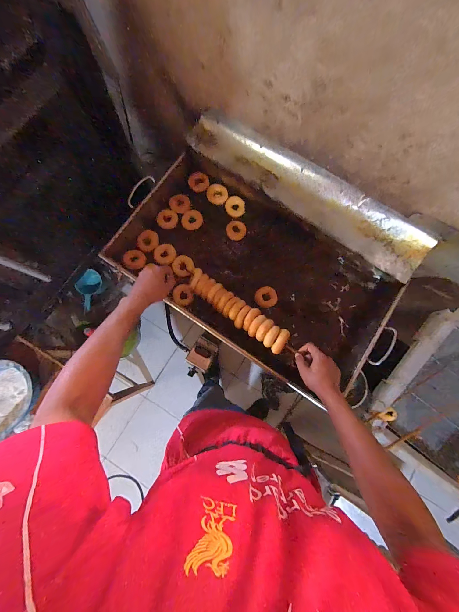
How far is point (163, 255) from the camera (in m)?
0.80
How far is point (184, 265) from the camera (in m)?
0.80
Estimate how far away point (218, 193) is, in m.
0.84
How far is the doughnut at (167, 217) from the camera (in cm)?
85.0
